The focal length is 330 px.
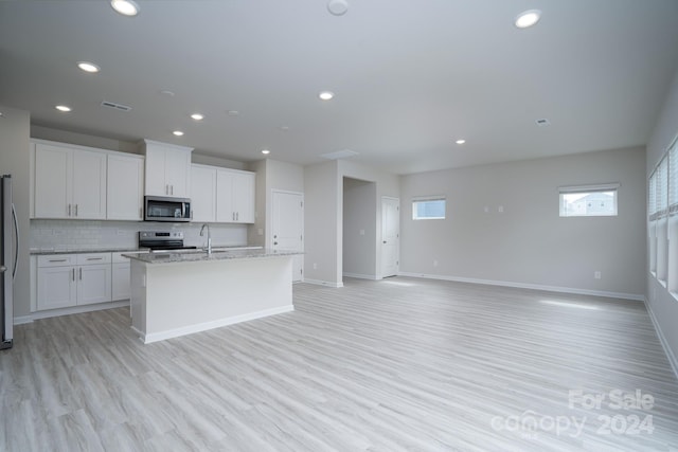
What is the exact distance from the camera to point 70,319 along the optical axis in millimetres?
4438

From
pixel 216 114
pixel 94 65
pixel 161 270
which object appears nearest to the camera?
pixel 94 65

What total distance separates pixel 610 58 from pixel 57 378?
5.30 m

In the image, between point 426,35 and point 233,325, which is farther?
point 233,325

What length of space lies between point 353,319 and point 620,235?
17.0ft

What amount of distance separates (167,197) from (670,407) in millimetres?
6475

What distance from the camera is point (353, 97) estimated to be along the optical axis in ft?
12.1

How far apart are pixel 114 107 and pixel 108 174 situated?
1536mm

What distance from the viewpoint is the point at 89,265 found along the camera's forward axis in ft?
15.7

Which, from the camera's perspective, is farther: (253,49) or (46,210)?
(46,210)

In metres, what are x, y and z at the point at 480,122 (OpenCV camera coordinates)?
(1.93, -1.41, 4.50)

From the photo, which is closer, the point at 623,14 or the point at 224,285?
the point at 623,14

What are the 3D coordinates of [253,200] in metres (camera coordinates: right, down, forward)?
(-1.84, -0.55, 7.12)

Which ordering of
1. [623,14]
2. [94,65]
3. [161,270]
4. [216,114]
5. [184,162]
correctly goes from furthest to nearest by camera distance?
[184,162] → [216,114] → [161,270] → [94,65] → [623,14]

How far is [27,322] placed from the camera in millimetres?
4250

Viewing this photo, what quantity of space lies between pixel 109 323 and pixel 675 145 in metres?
6.50

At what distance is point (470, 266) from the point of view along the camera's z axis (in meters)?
7.64

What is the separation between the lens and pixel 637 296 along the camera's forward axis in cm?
577

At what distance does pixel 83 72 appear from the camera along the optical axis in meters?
3.14

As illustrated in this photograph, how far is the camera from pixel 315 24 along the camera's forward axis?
2.39 m

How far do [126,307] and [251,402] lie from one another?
3.92 meters

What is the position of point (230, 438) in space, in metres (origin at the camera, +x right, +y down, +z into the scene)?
(-0.63, 1.23, 1.91)

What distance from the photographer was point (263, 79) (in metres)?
3.29
